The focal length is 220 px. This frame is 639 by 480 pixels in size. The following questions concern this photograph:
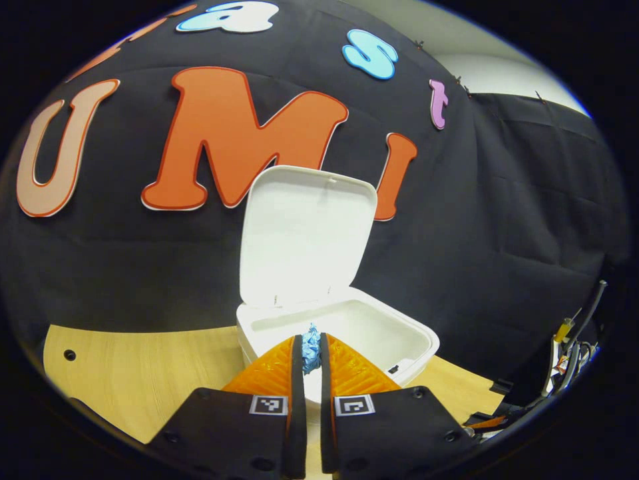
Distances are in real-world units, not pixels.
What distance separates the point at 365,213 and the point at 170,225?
320mm

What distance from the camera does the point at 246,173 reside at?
1.118ft

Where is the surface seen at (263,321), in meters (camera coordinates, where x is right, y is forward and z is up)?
(-0.068, 0.236, -0.112)

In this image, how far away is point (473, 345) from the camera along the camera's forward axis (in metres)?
0.577

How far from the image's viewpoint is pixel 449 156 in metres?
0.691

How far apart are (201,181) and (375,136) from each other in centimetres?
42.8

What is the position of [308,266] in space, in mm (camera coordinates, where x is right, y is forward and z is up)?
(-15, 282, -40)

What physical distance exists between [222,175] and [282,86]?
23.0 centimetres

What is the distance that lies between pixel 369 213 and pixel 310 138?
0.722ft

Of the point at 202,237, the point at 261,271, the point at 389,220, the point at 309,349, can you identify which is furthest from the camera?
the point at 389,220

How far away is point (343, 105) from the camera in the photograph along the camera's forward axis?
393 mm

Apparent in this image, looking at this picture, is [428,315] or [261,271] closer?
[261,271]

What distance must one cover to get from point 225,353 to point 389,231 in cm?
58.6

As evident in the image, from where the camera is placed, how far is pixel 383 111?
18.42 inches

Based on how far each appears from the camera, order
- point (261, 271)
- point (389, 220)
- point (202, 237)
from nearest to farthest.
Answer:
point (261, 271) → point (202, 237) → point (389, 220)

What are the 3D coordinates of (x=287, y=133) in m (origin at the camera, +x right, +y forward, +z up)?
(-0.057, 0.351, 0.228)

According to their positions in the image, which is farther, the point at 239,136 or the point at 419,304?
the point at 419,304

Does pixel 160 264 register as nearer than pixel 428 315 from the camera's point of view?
Yes

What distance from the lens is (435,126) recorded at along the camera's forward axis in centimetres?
62.5

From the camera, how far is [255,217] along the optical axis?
21.7cm

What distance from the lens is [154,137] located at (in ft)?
0.711

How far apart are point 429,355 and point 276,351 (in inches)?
7.57

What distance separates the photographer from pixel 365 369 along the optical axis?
88mm
